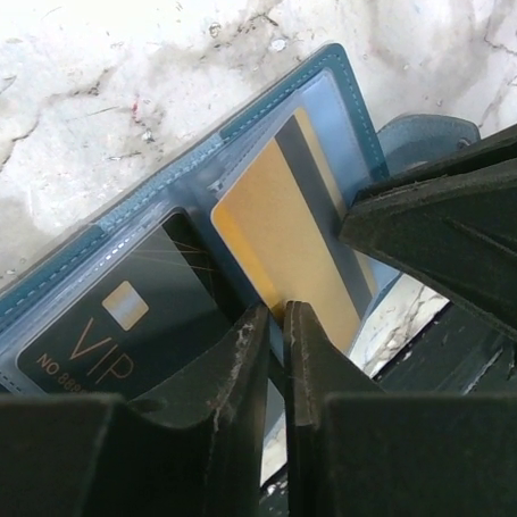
What's the along-axis gap between the gripper tips and the orange-yellow credit card?
Answer:
2.3 cm
Where does the black card marked VIP seen at (157, 311) sit laterally compared with the fingertips?
Answer:
3.2 cm left
Where along the depth axis is the black card marked VIP seen at (157, 311), counting from the camera?
Answer:
13.0 cm
